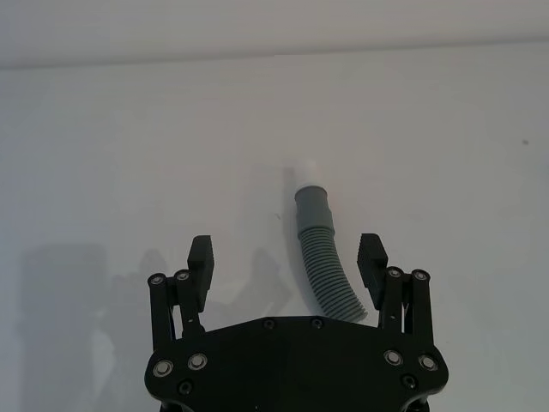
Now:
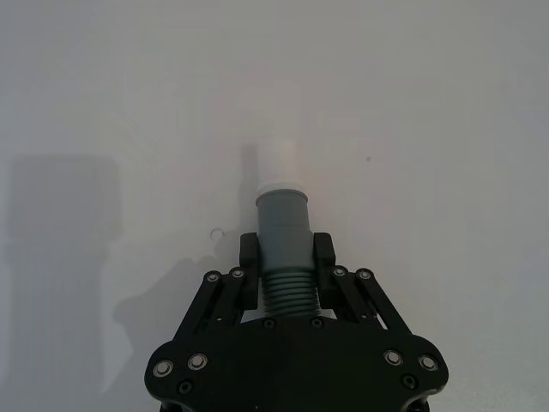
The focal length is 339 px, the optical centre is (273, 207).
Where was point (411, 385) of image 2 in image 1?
on the gripper
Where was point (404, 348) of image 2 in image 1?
on the gripper
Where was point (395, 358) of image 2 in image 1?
on the gripper
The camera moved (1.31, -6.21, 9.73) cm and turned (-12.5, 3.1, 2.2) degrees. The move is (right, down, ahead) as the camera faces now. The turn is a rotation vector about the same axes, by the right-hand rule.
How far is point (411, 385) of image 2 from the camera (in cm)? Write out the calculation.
Match in image 1: it moves with the camera, so can't triangulate
Depth ≈ 9.9 cm
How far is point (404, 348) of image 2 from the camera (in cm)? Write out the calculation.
Match in image 1: it moves with the camera, so can't triangulate
Depth ≈ 10.9 cm
